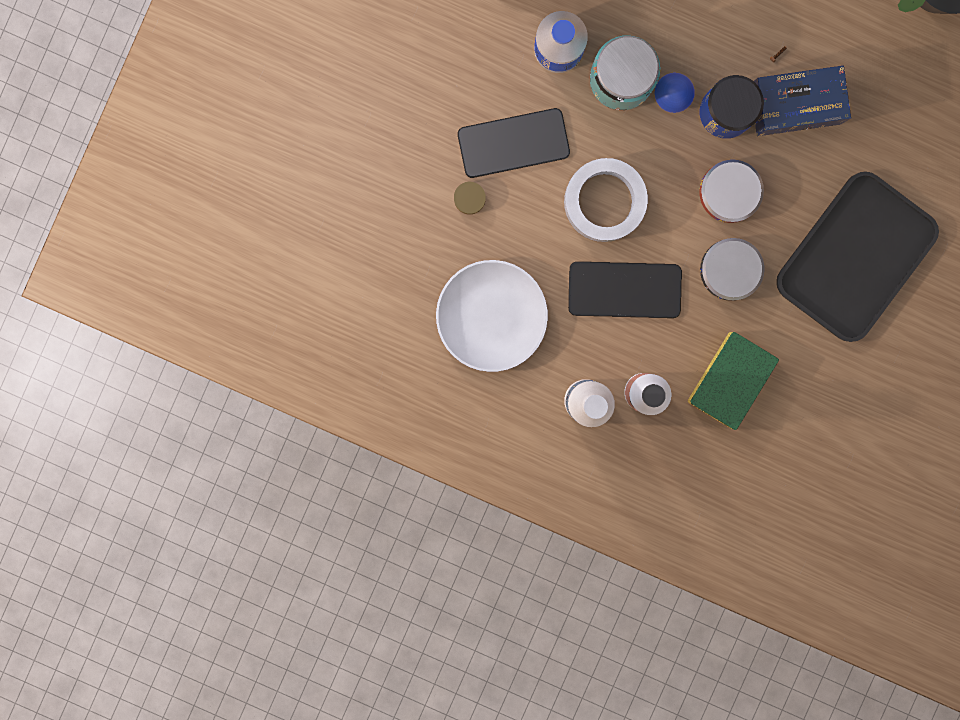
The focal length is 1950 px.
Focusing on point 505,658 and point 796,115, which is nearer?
point 796,115

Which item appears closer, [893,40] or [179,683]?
[893,40]

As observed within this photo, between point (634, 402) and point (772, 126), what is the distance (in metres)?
0.415

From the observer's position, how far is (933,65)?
2.691 meters

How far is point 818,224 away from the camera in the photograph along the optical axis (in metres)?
2.679

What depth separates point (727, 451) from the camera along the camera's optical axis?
2.697 meters

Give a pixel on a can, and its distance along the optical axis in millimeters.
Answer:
(731, 106), 2582 millimeters

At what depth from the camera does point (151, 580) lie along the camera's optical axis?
3.467 metres

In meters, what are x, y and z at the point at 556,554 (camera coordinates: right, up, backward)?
(0.136, -0.346, -3.466)

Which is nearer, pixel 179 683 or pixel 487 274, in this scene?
pixel 487 274

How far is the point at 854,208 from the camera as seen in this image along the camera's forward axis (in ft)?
8.827

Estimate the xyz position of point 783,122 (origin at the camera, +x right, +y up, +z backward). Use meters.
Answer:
(0.406, 0.318, -2.613)

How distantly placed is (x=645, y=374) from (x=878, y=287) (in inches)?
14.20

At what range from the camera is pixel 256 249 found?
8.838ft

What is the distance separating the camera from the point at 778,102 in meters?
2.613

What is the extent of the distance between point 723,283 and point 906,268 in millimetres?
259

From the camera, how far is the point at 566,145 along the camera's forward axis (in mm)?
2684

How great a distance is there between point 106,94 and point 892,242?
1.482 meters
